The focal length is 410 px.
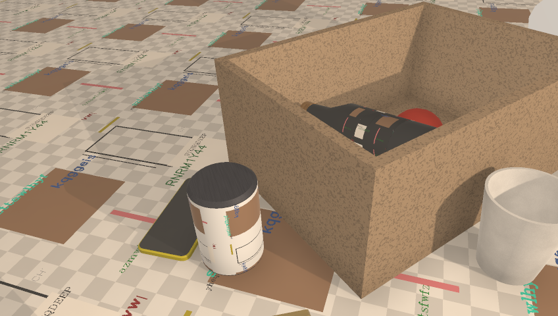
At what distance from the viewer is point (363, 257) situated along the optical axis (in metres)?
0.40

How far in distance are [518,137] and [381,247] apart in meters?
0.21

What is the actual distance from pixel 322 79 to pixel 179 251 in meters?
0.34

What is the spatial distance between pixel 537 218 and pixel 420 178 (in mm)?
170

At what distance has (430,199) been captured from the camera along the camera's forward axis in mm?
412

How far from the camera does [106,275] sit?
47.4cm

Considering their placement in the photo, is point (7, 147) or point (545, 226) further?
point (7, 147)

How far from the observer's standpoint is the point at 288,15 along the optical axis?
1246mm

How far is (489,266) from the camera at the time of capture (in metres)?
0.44

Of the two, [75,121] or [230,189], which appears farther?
[75,121]

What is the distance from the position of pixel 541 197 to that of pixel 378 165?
22.3 centimetres

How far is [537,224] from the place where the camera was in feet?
1.22

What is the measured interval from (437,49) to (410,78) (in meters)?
0.08

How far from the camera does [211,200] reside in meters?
0.40

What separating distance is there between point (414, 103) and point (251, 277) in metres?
0.47

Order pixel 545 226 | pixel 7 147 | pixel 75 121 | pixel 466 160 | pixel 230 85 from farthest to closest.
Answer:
pixel 75 121 → pixel 7 147 → pixel 230 85 → pixel 466 160 → pixel 545 226

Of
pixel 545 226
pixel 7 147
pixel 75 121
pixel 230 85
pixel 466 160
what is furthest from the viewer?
pixel 75 121

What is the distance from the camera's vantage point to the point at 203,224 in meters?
0.42

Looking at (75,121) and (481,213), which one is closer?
(481,213)

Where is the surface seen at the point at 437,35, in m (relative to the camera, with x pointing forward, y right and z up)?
(0.696, 0.267, 0.207)

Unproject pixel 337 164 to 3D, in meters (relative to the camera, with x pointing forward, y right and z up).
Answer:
(0.380, 0.054, -0.006)

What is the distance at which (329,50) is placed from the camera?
62.9 cm

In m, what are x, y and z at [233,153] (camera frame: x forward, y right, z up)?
(0.607, -0.066, 0.007)
